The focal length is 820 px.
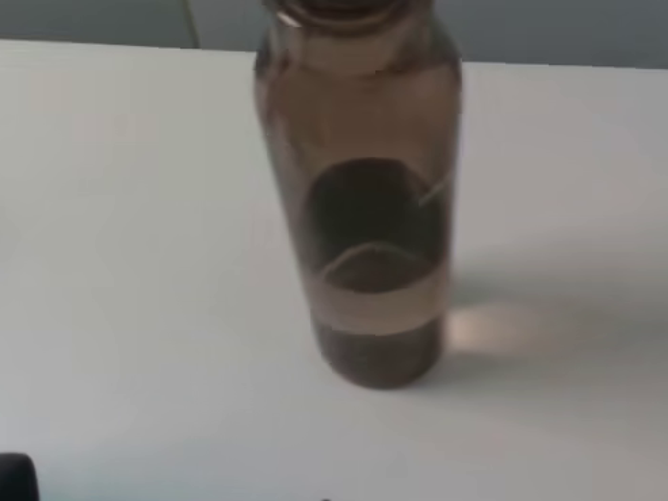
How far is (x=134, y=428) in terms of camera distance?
0.37 meters

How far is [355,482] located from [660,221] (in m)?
0.21

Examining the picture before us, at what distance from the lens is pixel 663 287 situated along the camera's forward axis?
1.305 ft

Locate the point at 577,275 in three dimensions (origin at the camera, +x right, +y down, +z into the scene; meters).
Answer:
(0.119, 0.012, 0.404)

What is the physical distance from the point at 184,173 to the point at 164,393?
0.14 metres

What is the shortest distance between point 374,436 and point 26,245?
21.5cm

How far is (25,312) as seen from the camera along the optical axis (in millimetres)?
415

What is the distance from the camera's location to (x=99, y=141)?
0.48 m

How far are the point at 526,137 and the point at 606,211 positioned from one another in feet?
0.21

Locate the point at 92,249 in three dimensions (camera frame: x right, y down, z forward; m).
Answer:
(-0.127, 0.000, 0.436)

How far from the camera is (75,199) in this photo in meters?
0.46

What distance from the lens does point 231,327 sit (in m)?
0.40

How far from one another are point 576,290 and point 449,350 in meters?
0.07

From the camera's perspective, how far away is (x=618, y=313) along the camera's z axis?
391 millimetres

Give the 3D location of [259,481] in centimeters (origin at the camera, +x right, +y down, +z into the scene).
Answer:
(-3.2, 9.9, 35.2)

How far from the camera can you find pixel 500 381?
0.37m

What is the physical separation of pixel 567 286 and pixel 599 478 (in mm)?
96

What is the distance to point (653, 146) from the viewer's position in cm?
44.9
